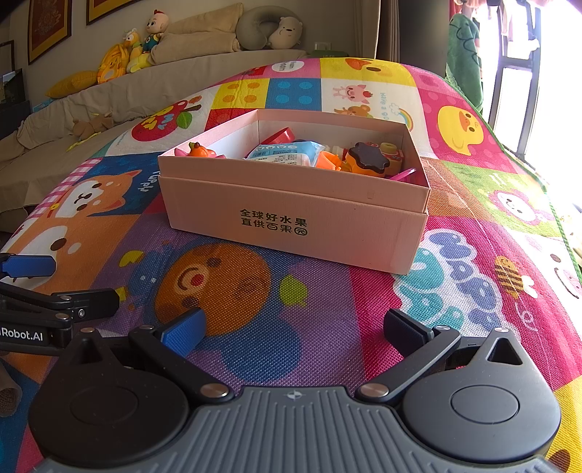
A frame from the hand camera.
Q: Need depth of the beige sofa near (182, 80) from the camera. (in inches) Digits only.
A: 40.4
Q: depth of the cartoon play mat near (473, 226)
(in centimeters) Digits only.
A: 23.6
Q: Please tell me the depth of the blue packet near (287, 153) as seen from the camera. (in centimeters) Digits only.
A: 23.4
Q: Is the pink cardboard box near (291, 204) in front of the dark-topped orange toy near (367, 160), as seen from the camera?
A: yes
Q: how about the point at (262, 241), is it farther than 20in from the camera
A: no
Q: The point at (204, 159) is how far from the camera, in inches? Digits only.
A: 6.8
